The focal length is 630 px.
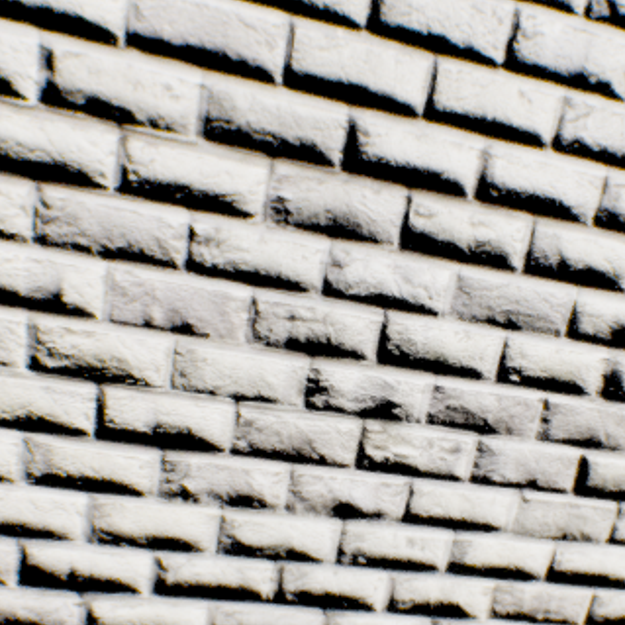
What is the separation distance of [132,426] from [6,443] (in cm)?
23

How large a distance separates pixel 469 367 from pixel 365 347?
0.22 m

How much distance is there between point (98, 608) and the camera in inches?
52.9

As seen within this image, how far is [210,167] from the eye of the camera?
120 cm

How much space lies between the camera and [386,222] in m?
1.22

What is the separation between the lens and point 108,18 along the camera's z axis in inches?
45.5

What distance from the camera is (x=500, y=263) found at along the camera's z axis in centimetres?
124

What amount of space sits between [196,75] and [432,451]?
0.84 metres

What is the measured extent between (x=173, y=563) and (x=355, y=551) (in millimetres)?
389

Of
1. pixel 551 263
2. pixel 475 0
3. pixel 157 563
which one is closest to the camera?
pixel 475 0

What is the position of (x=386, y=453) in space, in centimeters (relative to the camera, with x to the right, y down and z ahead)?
(16, 30, 130)

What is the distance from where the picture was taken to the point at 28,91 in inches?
46.2

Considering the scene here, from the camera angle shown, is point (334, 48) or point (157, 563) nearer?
point (334, 48)

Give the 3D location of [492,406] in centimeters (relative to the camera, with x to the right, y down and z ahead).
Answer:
(39, 20, 129)

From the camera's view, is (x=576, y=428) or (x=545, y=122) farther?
(x=576, y=428)

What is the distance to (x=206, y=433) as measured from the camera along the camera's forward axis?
1283mm

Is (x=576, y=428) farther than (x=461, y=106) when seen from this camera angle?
Yes

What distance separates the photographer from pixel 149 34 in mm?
1162

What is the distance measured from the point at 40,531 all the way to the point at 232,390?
0.49 meters

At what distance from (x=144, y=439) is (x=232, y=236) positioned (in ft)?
1.44

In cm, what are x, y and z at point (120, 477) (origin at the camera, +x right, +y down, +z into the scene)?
(-38, 34, 129)

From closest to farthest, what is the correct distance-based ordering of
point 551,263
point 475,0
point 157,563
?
point 475,0, point 551,263, point 157,563

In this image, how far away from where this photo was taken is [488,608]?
138cm
